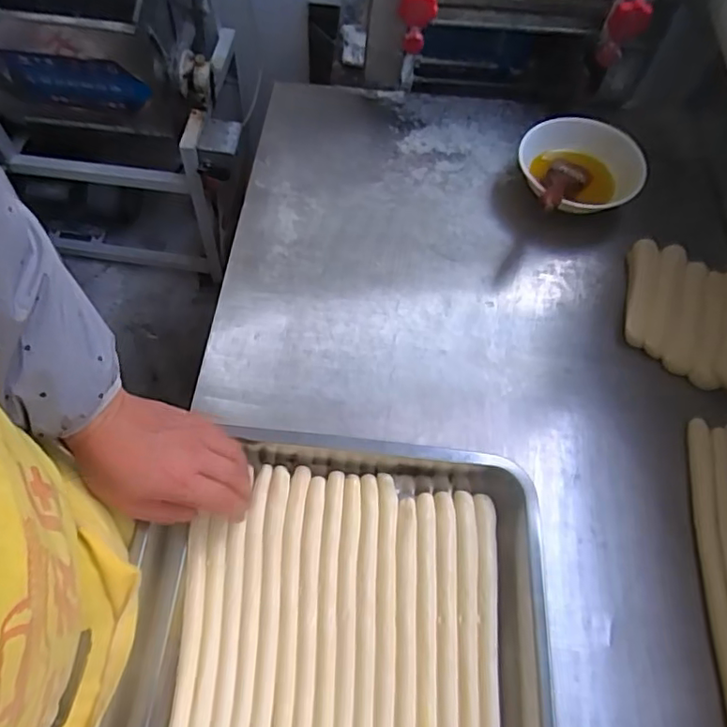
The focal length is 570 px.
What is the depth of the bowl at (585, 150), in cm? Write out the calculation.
Edges: (517, 163), (647, 163)
Real size ≈ 16.1 cm
Size in pixels = 647 − 517 = 130 px
Depth = focal length × real size ÷ size in pixels = 570 × 16.1 ÷ 130 = 70.6 cm
